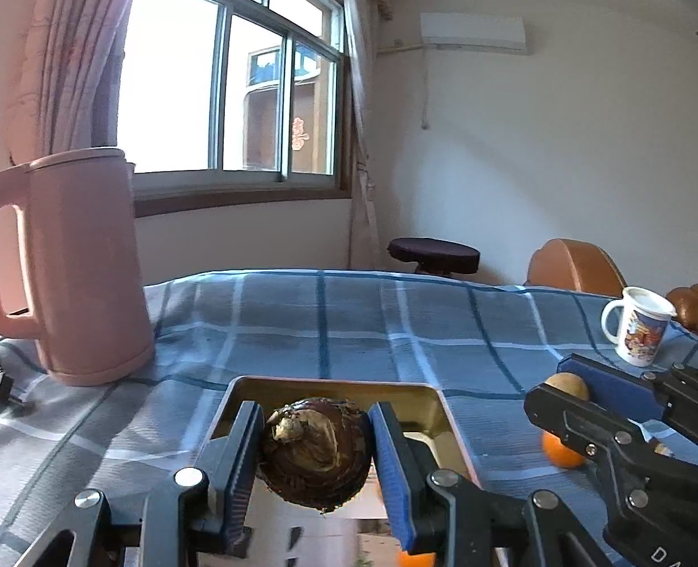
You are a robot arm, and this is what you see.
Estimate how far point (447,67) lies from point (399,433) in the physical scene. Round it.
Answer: 2.9 m
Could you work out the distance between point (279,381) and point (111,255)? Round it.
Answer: 0.2 m
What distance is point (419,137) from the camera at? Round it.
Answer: 2.5 m
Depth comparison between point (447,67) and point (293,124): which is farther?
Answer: Point (447,67)
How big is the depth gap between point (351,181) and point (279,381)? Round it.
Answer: 2.2 m
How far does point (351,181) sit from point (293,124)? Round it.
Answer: 0.7 m
